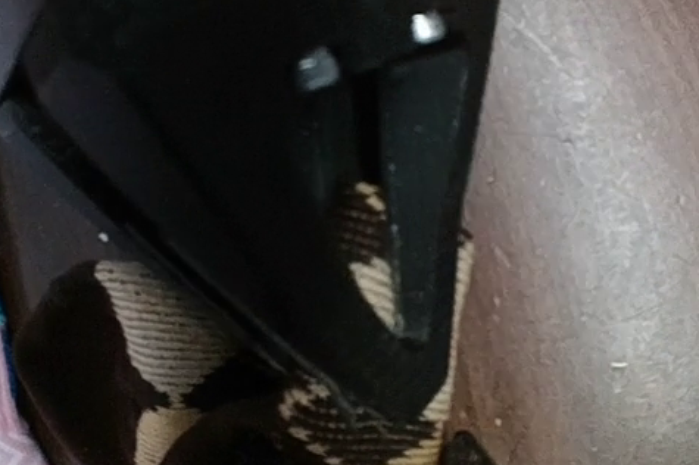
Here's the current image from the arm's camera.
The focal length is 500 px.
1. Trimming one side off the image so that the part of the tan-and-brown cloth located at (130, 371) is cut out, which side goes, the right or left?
left
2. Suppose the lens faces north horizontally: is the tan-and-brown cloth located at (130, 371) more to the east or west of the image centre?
west
